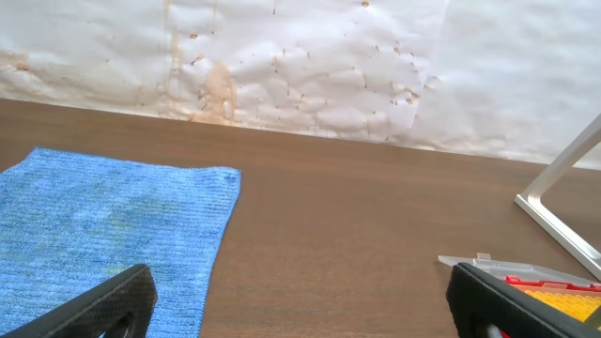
Q: You're trying to reach the blue cloth located at (100,214). Move left or right? Return JSON.
A: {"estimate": "left"}
